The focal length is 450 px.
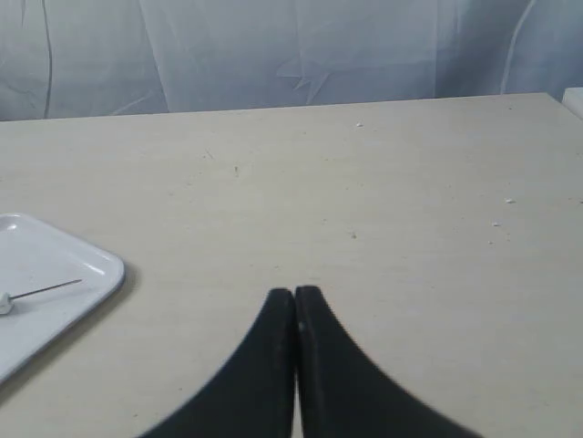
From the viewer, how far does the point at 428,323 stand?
325 mm

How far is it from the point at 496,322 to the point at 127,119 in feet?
1.815

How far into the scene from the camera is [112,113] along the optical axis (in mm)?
801

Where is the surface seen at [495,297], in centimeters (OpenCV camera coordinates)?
(15.5, 7.4, 34.2)

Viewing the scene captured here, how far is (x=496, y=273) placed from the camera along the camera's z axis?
36.3 cm

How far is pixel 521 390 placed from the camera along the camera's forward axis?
0.280 m

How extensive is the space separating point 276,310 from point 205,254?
311 mm

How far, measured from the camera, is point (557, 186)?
45.6cm

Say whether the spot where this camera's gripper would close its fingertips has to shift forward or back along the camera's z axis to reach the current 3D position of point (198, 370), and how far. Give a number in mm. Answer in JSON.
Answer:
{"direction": "forward", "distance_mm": 185}

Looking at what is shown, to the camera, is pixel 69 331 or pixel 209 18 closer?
pixel 69 331

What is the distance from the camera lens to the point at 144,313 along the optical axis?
0.349 meters

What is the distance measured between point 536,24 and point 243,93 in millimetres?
455

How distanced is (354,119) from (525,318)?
35.9 cm

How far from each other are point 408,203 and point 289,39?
14.80 inches

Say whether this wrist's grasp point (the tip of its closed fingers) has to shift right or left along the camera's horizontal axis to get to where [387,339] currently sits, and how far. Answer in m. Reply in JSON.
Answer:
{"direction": "right", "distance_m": 0.067}

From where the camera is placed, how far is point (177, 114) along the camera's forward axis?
2.192 feet

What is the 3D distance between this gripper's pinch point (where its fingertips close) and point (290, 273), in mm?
257

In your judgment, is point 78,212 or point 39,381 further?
point 78,212

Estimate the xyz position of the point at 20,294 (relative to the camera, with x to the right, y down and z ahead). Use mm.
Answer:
(-222, 78, 372)

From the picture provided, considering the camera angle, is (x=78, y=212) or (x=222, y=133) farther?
(x=222, y=133)

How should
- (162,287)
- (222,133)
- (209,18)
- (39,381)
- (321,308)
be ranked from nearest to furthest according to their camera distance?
(321,308)
(39,381)
(162,287)
(222,133)
(209,18)

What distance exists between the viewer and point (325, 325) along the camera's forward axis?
0.094 m

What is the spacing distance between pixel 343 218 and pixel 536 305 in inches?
6.85

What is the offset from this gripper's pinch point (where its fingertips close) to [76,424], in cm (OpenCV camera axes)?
(-13.2, 10.5, 15.8)

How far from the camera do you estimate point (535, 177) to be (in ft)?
1.551

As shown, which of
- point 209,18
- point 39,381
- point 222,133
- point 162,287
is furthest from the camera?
point 209,18

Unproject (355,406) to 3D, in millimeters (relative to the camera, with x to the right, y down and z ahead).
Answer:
(10, 30, 66)
